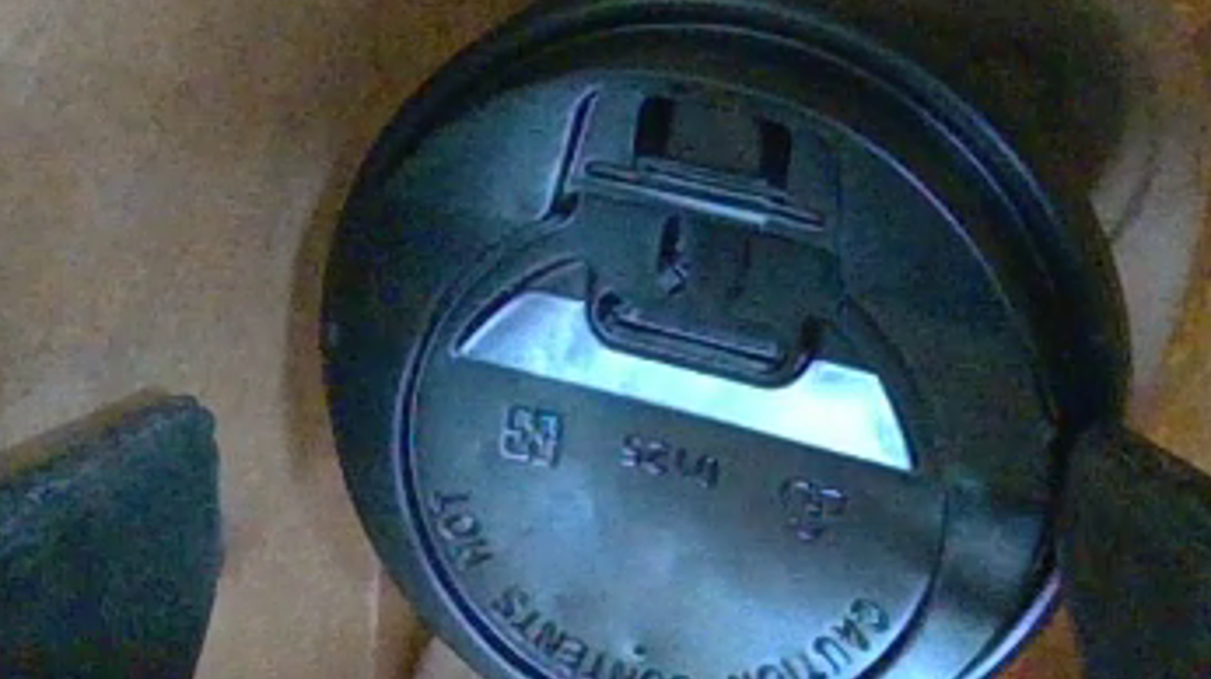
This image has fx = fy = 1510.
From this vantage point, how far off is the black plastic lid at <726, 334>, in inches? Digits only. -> 6.1
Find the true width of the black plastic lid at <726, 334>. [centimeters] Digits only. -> 8.3
